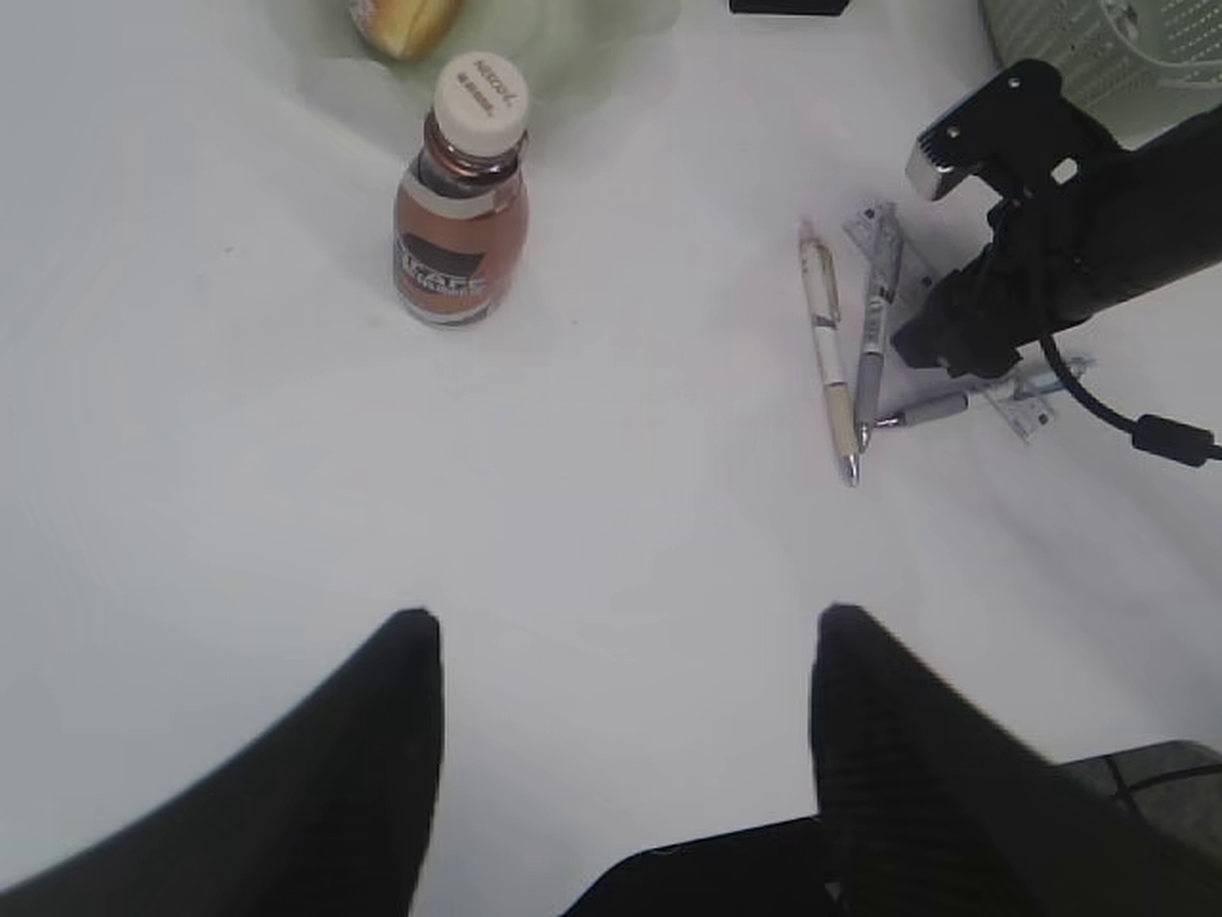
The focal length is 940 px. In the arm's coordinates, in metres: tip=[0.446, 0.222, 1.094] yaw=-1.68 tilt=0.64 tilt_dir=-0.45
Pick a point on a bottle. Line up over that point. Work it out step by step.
Bottle: at (461, 205)
Spot straight below the gripper: (443, 654)
Gap right in the picture ≈ -0.010 m
Gap up in the picture ≈ 0.169 m
Picture right, in the arm's axes = (cos(yaw), sin(yaw)) = (cos(-1.68), sin(-1.68)) = (-0.109, -0.994)
Picture up, in the arm's axes = (-sin(yaw), cos(yaw)) = (0.994, -0.109)
Move = gap right * picture right + gap up * picture up = -0.010 * (-0.109, -0.994) + 0.169 * (0.994, -0.109) = (0.169, -0.008) m
Goal = tip + move = (0.446, 0.222) + (0.169, -0.008) = (0.615, 0.214) m
Distance to move = sqrt(0.169^2 + (-0.008)^2) = 0.169 m
Lined up to begin with (within 0.02 m)? 0.169 >= 0.02, so no
